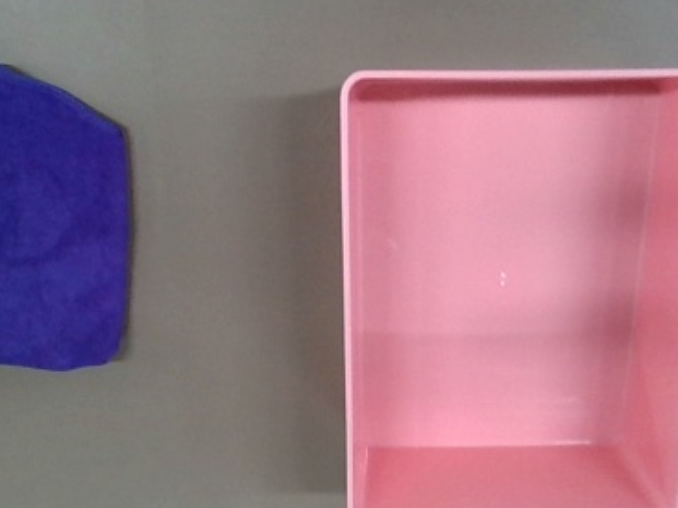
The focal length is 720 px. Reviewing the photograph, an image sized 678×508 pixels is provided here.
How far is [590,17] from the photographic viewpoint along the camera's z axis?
1.667 ft

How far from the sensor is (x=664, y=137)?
20.29 inches

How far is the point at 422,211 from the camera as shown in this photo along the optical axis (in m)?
0.546

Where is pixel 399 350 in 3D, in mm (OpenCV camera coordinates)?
(50, 78, 577)

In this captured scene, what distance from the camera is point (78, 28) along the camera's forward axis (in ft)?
1.712

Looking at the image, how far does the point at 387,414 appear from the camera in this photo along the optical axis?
0.593m

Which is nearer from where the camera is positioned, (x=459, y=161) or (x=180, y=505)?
(x=459, y=161)

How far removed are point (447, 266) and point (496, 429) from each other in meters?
0.151

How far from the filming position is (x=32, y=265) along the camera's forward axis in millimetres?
548

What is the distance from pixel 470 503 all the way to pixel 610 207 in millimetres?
248

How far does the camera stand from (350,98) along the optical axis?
0.524 meters

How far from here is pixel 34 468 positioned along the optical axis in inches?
24.46

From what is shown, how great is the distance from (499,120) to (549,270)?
123 millimetres

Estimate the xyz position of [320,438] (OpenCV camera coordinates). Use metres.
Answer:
(-0.016, 0.158, 0.604)

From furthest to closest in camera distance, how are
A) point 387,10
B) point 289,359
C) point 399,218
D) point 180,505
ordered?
1. point 180,505
2. point 289,359
3. point 399,218
4. point 387,10

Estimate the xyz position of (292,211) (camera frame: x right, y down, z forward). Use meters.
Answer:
(-0.035, -0.032, 0.552)

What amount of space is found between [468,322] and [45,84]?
367 millimetres

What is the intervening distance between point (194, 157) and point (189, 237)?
63 mm

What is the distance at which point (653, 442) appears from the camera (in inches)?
20.91

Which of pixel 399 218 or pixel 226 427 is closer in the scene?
pixel 399 218

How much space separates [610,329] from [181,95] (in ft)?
1.246

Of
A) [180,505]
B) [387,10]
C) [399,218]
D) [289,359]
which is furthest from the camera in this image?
[180,505]

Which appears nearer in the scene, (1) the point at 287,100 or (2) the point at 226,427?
(1) the point at 287,100
